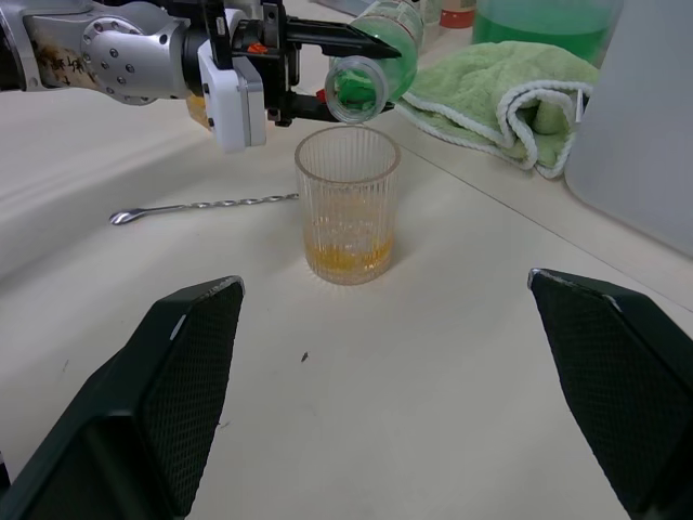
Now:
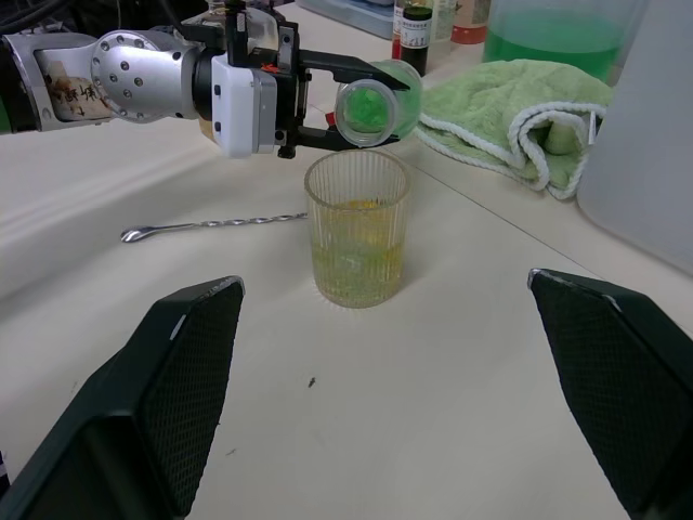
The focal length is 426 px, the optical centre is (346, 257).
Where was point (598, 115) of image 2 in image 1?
[585, 93]
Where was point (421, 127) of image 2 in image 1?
[411, 109]
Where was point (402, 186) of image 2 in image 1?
[391, 162]
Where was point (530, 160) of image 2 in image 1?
[518, 139]
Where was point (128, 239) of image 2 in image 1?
[117, 222]
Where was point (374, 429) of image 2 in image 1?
[366, 401]
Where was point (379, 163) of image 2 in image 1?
[369, 139]
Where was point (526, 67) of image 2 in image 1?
[515, 49]
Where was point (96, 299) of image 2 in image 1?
[87, 281]
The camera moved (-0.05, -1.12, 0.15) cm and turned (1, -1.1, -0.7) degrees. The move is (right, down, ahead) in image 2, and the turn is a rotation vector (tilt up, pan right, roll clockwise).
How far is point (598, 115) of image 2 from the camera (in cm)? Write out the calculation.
Same point in image 1: (585, 93)
Lens distortion: small
Corrected for the turn = (585, 93) rotated by (-1, 1.1, 0.7) degrees = (596, 103)
Shift in y = 103 − 115 = -12 px
Pixels from centre = 103 − 257 = -154 px
Depth = (focal length × move down − pixels from centre × move ahead) ÷ shift = (426 × (-1.12) − (-154) × 0.15) ÷ (-12) = (-477.12 − (-23.1)) ÷ (-12) = -454.02 ÷ (-12) = 37.8 cm
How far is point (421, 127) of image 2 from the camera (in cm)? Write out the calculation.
Same point in image 1: (411, 109)
Lens distortion: small
Corrected for the turn = (411, 109) rotated by (-1, 1.1, 0.7) degrees = (421, 118)
Shift in y = 118 − 127 = -9 px, too small to triangulate
Depth by eye ≈ 49.2 cm
